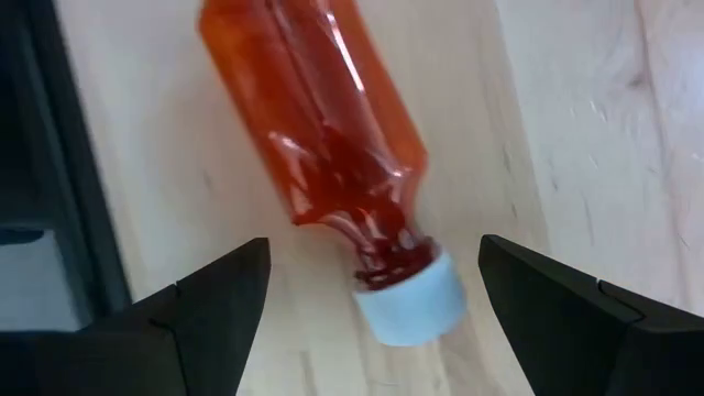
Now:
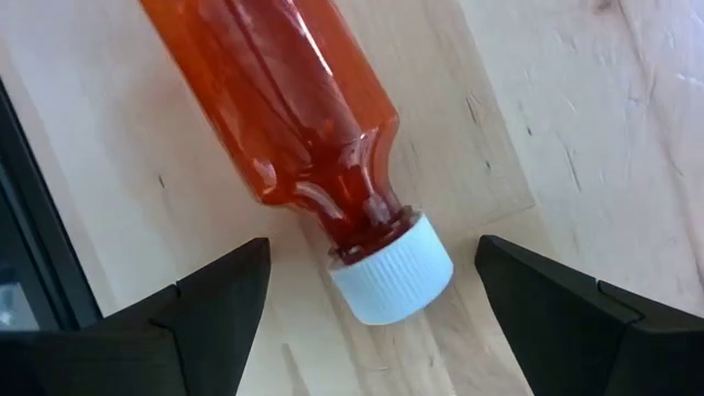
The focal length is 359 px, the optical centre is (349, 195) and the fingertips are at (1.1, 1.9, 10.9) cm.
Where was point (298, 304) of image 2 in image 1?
[322, 315]
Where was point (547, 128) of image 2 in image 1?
[571, 184]
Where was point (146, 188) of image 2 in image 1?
[190, 188]
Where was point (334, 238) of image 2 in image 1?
[361, 263]
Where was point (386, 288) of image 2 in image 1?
[405, 315]
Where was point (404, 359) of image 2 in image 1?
[413, 377]
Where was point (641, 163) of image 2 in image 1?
[650, 227]
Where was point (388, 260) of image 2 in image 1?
[409, 291]
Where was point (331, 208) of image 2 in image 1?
[359, 235]
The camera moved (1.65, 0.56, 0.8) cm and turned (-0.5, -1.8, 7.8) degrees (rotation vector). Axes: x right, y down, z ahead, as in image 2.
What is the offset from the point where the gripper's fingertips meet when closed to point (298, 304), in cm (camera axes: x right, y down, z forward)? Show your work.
In image 1: (322, 315)
Lens distortion: small
Without the rotation = (322, 315) rotated by (0.5, 1.8, -7.8) degrees = (350, 313)
Disparity in x = 350 - 298 = 52 px
Pixels from centre = 350 - 349 = 1 px
Depth = (focal length * move right - pixels from centre * move ahead) / disparity = (359 * 1.65 - 1 * 0.8) / 52 = (592.35 - 0.8) / 52 = 591.55 / 52 = 11.4 cm
Right of the camera = (x - centre x) * depth / focal length = (298 - 349) * 11.4 / 359 = -1.6 cm
Down from the camera = (y - centre y) * depth / focal length = (304 - 195) * 11.4 / 359 = 3.5 cm
Offset = (right, down, depth) - fingertips = (-1.6, 3.5, 11.4) - (1.1, 1.9, 10.9) = (-2.7, 1.6, 0.5) cm
Between the fingers? maybe
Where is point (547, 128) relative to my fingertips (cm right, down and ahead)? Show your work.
In image 1: (571, 184)
Lens distortion: small
Without the rotation = (571, 184) rotated by (0.5, 1.8, -7.8) degrees = (583, 149)
Disparity in x = 583 - 547 = 36 px
Pixels from centre = 583 - 349 = 234 px
Depth = (focal length * move right - pixels from centre * move ahead) / disparity = (359 * 1.65 - 234 * 0.8) / 36 = (592.35 - 187.2) / 36 = 405.15 / 36 = 11.3 cm
Right of the camera = (x - centre x) * depth / focal length = (547 - 349) * 11.3 / 359 = 6.2 cm
Down from the camera = (y - centre y) * depth / focal length = (128 - 195) * 11.3 / 359 = -2.1 cm
Offset = (right, down, depth) - fingertips = (6.2, -2.1, 11.3) - (1.1, 1.9, 10.9) = (5.1, -4.0, 0.4) cm
Between the fingers? no
